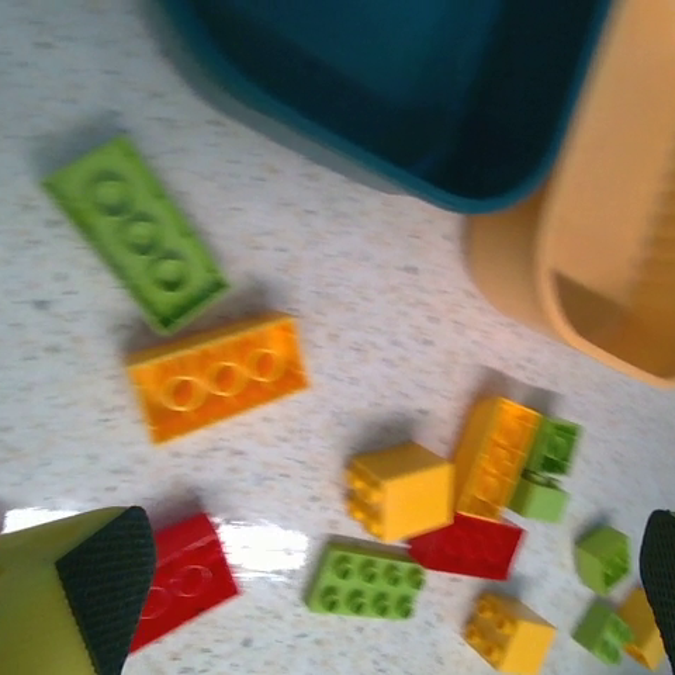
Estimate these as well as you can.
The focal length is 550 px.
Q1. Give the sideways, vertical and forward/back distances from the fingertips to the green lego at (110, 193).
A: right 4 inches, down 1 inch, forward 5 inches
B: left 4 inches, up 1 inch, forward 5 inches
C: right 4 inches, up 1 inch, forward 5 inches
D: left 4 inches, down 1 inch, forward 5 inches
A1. B

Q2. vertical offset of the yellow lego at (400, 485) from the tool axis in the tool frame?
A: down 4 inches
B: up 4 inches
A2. A

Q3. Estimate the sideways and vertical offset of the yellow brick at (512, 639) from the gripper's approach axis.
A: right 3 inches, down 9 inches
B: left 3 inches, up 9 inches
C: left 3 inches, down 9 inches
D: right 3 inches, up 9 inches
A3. A

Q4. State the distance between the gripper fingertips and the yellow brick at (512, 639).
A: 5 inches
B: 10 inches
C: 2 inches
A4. B

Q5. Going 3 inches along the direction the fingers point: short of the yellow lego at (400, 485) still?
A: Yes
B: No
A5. A

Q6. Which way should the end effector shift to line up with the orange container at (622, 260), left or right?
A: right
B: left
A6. A

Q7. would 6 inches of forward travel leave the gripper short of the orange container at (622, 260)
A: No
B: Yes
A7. B

